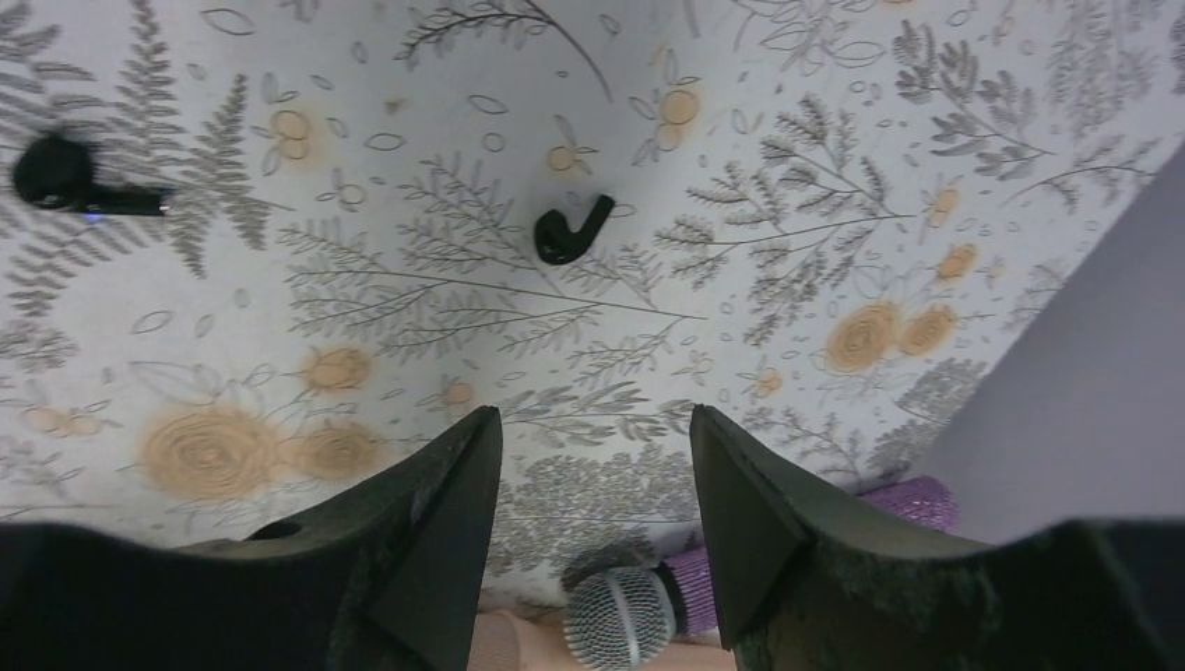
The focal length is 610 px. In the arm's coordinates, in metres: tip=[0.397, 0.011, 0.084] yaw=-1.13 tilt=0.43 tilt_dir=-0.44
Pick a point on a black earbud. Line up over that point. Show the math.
Black earbud: pixel (561, 245)
Going straight down, the gripper lands at: (519, 270)
Error right in the picture ≈ 0.013 m
Error up in the picture ≈ 0.013 m
Picture right, in the arm's axes = (cos(yaw), sin(yaw)) = (cos(-1.13), sin(-1.13)) = (0.427, -0.904)
Picture up, in the arm's axes = (-sin(yaw), cos(yaw)) = (0.904, 0.427)
Move = error right * picture right + error up * picture up = 0.013 * (0.427, -0.904) + 0.013 * (0.904, 0.427) = (0.017, -0.006) m
Target = tip + move = (0.397, 0.011) + (0.017, -0.006) = (0.414, 0.005) m
Length of the move = sqrt(0.017^2 + (-0.006)^2) = 0.018 m
Lined up already (within 0.02 m)? 0.018 < 0.02, so yes
